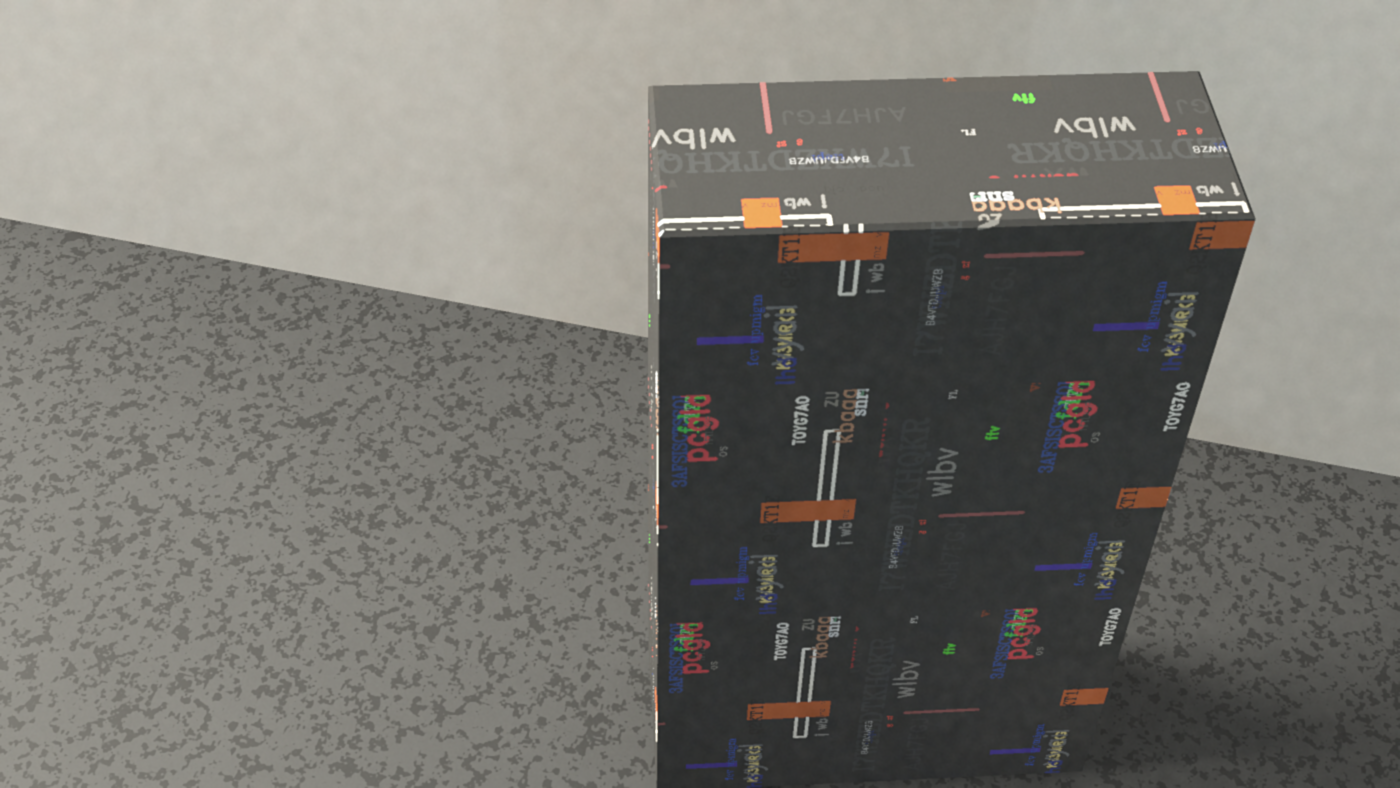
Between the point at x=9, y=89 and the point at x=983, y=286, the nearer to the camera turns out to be the point at x=983, y=286.
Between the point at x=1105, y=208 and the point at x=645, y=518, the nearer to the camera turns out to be the point at x=1105, y=208.
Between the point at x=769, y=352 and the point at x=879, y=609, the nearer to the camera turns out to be the point at x=769, y=352.
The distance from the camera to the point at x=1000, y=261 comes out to 0.307 metres.
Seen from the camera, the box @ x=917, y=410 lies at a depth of 0.332 metres.
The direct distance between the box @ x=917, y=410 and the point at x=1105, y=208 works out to 0.050 metres.
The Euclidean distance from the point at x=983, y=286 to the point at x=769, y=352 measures 0.037 metres.
